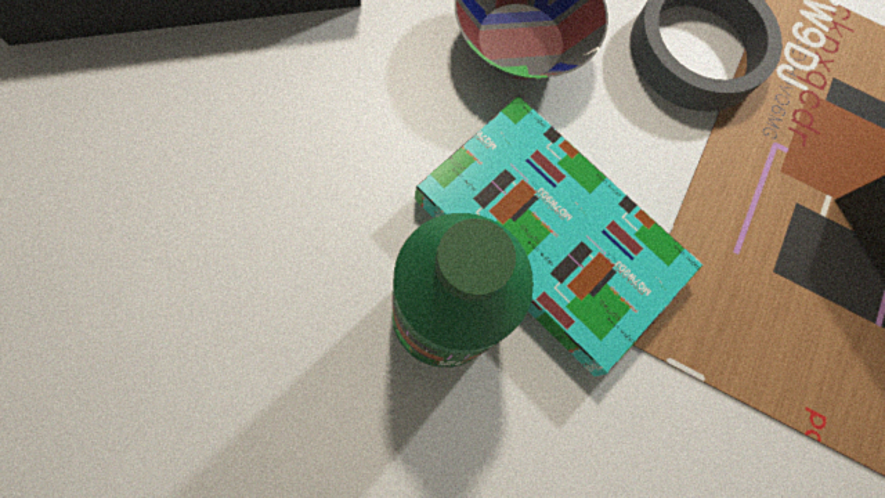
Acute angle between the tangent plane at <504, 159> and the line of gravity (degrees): 90
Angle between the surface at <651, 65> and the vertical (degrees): 0
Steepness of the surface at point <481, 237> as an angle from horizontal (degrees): 0
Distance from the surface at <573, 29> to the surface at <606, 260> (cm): 16.4
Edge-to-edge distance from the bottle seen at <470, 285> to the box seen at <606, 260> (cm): 0.5
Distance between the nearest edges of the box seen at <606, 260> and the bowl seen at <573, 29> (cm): 1.1
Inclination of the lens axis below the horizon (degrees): 73
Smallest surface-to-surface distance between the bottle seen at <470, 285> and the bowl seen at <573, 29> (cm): 11.4
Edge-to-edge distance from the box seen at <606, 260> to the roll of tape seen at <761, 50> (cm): 8.6
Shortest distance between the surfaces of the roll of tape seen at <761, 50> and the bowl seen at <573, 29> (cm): 3.1
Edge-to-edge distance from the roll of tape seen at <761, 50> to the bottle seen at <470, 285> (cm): 18.1
